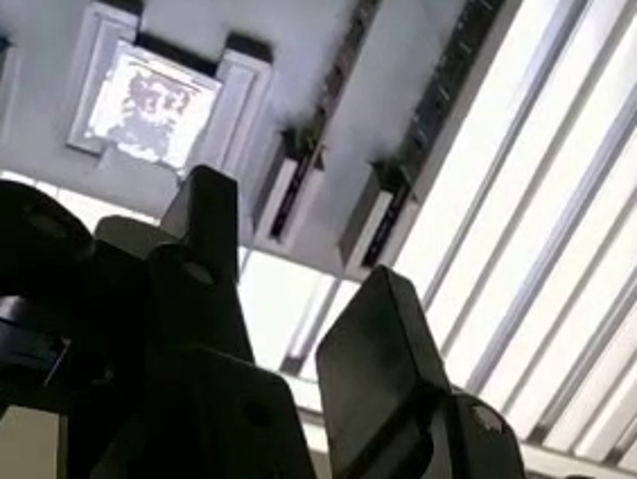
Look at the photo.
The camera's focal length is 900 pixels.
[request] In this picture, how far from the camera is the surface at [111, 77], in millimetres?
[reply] about 299 millimetres
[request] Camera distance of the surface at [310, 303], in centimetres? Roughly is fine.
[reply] about 37 centimetres
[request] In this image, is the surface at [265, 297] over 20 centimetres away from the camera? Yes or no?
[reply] yes
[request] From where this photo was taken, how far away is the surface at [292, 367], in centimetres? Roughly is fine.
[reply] about 38 centimetres
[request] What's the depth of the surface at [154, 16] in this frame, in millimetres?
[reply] about 303 millimetres
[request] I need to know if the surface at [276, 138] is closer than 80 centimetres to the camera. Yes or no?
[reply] yes
